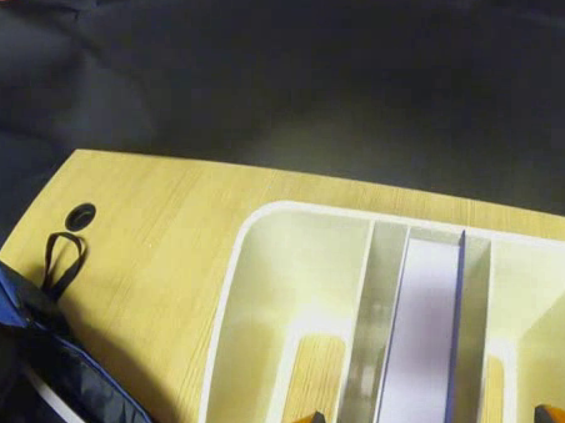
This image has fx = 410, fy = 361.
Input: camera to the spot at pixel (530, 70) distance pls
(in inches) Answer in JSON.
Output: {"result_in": 10.2}
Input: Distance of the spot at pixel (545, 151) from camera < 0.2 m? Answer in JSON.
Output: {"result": false}
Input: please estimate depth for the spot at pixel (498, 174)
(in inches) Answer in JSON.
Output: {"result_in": 15.8}
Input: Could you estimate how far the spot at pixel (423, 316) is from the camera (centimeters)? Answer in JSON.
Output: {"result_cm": 15.9}
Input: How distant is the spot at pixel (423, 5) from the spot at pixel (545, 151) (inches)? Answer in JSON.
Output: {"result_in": 8.4}
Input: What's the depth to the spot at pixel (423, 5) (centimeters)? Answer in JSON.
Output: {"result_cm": 25.0}
